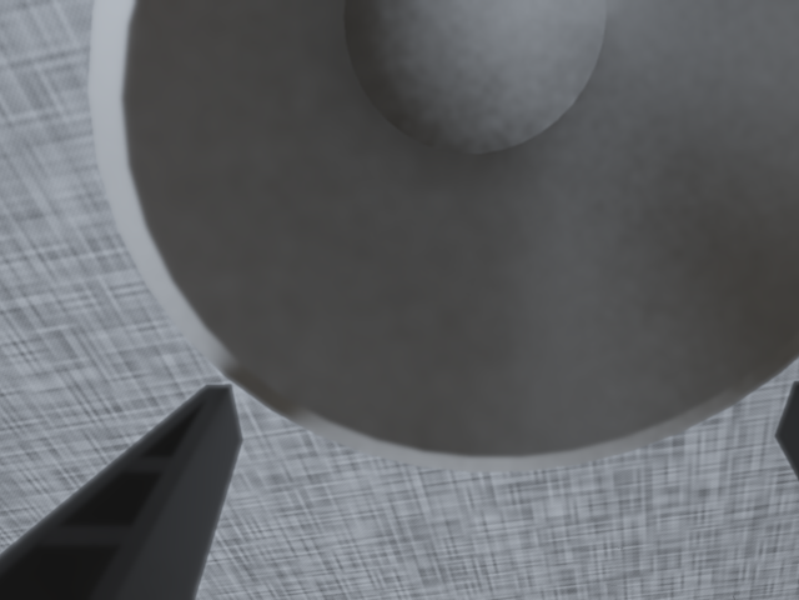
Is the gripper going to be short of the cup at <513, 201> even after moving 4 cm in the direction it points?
yep
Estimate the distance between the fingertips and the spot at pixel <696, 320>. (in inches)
1.2 in
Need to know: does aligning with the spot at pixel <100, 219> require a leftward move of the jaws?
yep
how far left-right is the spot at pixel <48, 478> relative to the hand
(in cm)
left 14.3 cm
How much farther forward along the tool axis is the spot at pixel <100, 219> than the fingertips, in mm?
88 mm
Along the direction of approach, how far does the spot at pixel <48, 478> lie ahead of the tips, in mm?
95 mm
